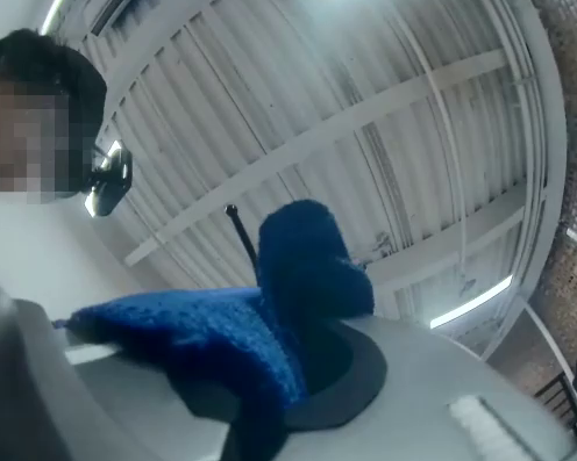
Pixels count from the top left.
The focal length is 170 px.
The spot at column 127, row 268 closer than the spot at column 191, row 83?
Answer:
No
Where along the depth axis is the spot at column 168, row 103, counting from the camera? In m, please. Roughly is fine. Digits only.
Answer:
1.3
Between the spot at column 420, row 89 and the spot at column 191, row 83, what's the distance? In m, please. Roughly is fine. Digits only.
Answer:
1.9
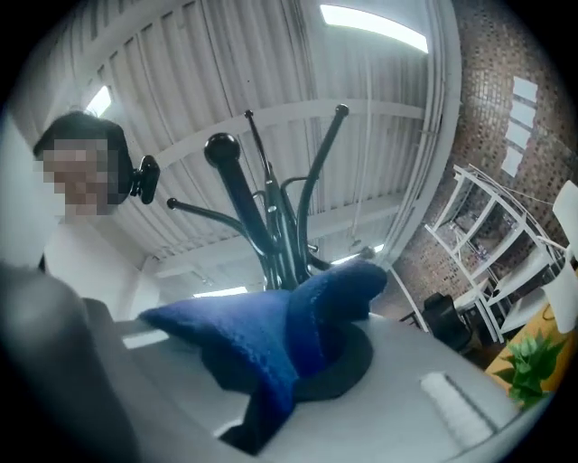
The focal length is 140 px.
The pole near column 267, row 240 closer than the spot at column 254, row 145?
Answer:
Yes
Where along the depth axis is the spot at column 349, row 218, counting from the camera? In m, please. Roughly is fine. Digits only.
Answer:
2.1
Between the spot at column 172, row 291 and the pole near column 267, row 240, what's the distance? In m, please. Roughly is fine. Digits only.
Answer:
4.2
